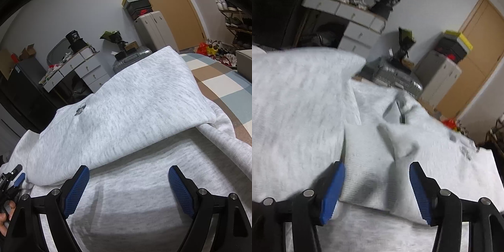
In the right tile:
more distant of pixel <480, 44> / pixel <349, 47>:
pixel <480, 44>
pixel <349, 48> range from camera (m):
1.30
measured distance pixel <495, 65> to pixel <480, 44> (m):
0.46
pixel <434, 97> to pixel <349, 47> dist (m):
1.08
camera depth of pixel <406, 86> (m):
1.31
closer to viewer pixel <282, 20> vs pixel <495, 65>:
pixel <282, 20>
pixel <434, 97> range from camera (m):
1.57
